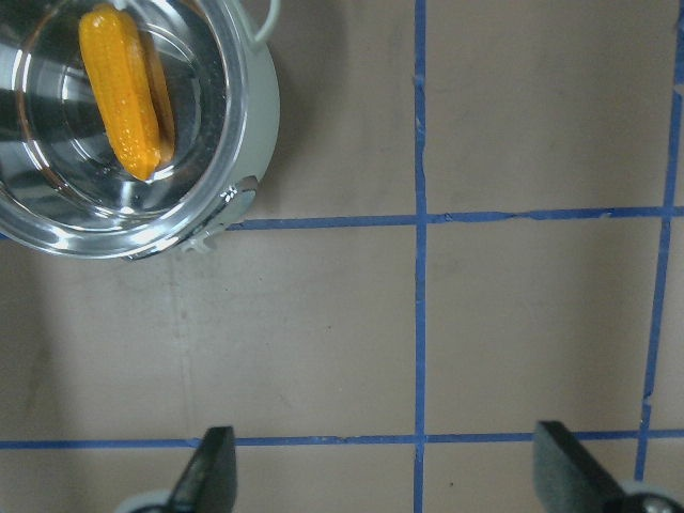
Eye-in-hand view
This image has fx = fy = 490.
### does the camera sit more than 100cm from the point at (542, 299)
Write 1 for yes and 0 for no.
0

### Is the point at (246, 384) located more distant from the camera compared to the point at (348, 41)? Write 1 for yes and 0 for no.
1

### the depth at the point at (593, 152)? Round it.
46cm

